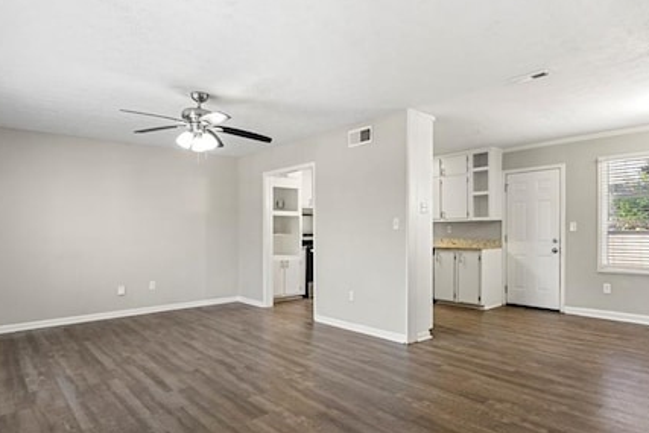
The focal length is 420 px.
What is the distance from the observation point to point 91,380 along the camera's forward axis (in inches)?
140

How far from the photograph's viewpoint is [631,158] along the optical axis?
5.05 meters

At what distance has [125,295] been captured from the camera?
624cm

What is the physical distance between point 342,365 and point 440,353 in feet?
3.28

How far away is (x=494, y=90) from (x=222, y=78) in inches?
95.1

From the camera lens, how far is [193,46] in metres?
3.06

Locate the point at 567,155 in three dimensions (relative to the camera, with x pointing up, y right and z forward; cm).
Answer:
(86, 347, 567)

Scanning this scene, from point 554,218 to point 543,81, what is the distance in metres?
2.98

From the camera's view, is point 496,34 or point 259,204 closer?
point 496,34

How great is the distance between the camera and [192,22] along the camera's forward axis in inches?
107

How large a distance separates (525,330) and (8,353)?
18.0 feet

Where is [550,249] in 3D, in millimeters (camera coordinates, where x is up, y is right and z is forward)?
(-493, 3334, 5839)

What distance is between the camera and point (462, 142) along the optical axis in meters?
6.04

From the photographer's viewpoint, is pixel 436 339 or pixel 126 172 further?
pixel 126 172

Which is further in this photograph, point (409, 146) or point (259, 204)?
point (259, 204)

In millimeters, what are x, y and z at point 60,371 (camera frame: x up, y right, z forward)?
(-1343, -2249, 3852)

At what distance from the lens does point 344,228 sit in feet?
17.1

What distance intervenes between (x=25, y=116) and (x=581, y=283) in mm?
7093

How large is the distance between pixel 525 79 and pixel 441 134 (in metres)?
2.15

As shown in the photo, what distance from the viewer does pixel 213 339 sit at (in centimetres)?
475

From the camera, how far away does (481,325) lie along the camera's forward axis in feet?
16.5

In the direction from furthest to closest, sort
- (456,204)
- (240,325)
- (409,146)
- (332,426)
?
(456,204) > (240,325) > (409,146) > (332,426)

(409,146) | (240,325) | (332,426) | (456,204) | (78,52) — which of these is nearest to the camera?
(332,426)
